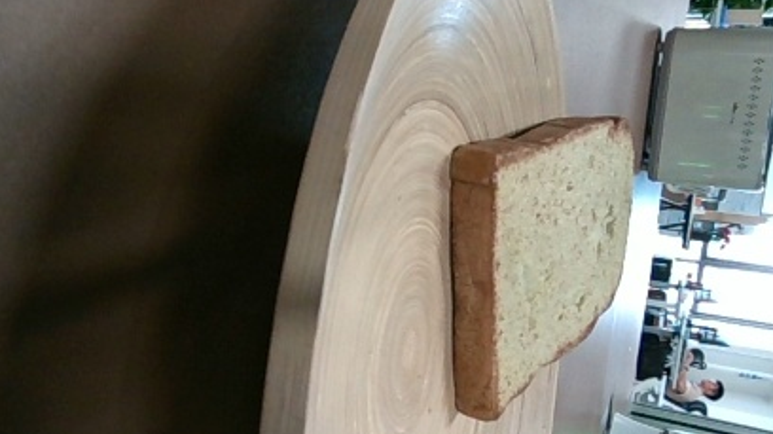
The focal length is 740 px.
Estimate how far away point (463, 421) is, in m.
0.326
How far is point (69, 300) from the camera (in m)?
0.137
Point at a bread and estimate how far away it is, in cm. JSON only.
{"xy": [542, 198], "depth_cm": 30.2}
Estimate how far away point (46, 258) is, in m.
0.131
